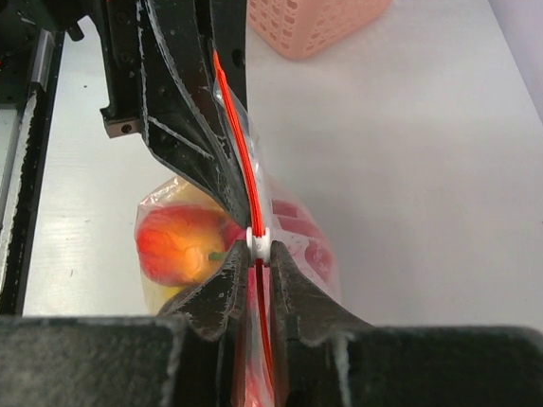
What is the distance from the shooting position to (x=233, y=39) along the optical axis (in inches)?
6.95

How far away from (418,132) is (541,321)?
0.917ft

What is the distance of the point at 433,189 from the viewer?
19.38 inches

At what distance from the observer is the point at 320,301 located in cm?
8.7

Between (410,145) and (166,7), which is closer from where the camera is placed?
(166,7)

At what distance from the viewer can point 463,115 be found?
553 mm

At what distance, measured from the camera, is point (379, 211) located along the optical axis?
467 millimetres

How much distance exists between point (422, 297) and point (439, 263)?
0.167 ft

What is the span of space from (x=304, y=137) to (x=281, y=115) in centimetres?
4.5

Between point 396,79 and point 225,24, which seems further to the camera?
point 396,79

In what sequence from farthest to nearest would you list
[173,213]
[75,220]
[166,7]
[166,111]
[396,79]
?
[396,79] > [75,220] > [173,213] > [166,111] > [166,7]

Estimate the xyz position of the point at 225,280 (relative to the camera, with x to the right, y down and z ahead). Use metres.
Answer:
(-0.013, 0.021, 0.100)

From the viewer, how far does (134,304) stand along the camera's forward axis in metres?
0.38

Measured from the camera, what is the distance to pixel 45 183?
1.357ft

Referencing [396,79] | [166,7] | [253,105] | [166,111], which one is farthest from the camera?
[396,79]

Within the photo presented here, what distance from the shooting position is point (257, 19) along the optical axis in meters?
0.52

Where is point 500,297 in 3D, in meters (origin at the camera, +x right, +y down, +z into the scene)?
(0.277, 0.114, 0.447)

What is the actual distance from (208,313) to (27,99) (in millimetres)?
493

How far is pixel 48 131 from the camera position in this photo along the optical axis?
0.45 metres

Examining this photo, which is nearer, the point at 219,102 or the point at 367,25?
the point at 219,102

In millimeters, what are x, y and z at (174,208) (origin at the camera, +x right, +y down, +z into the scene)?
(-59, 3, 226)

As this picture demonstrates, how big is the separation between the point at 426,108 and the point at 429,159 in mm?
88
